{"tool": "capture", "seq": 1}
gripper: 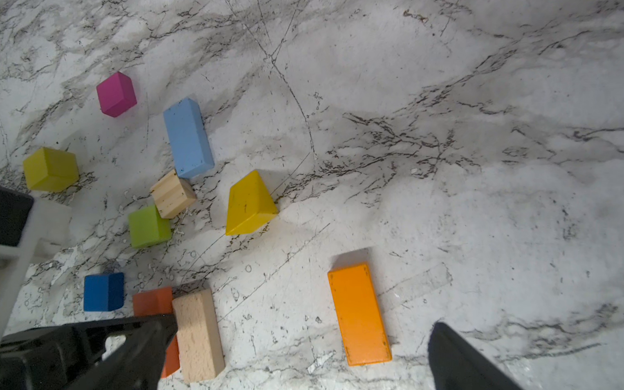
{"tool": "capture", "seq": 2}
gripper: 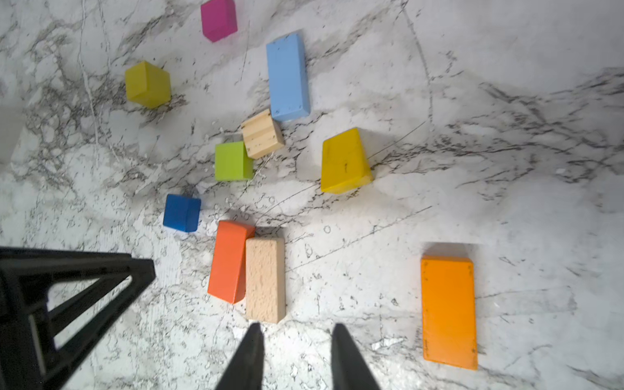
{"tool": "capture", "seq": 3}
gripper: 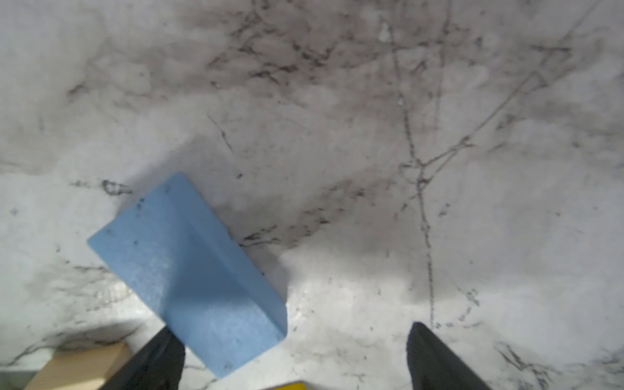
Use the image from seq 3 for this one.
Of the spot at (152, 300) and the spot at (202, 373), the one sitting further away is the spot at (202, 373).
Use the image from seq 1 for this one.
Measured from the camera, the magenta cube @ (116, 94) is 9.9 inches away.
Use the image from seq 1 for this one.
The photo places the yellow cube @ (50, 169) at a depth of 9.8 inches.
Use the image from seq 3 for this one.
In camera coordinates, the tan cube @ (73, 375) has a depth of 3.6 inches.
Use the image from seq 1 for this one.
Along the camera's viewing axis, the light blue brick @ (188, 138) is 9.0 inches out.
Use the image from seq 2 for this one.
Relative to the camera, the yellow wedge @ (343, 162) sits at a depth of 7.2 inches.
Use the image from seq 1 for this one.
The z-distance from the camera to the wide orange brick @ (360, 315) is 7.4 inches.
